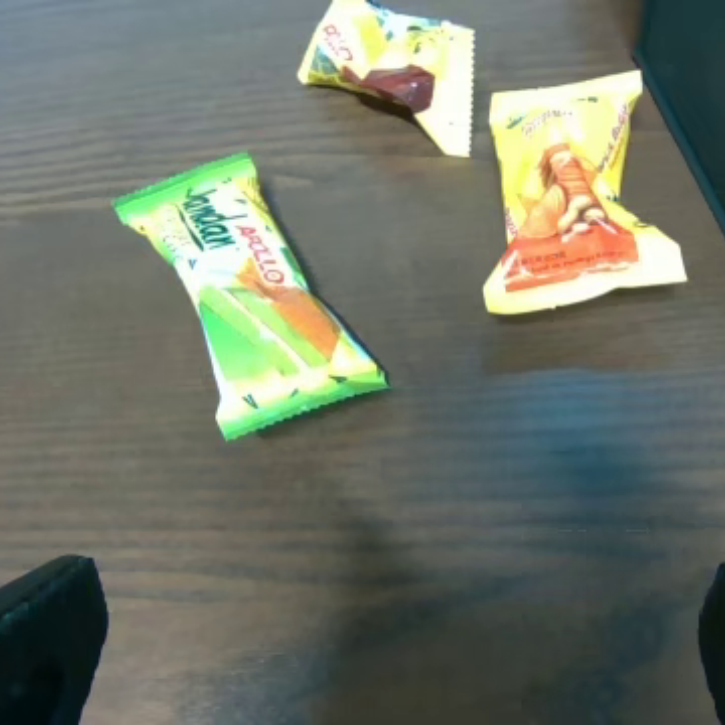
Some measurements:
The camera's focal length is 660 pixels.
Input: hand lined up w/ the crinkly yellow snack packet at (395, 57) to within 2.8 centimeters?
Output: no
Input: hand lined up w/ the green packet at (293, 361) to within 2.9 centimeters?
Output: no
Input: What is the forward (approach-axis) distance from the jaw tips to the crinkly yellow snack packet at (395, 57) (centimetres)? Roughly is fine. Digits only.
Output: 25
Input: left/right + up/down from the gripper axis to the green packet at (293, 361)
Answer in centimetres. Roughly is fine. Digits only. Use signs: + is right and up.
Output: -3, -2
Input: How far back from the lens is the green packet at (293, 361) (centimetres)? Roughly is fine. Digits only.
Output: 21
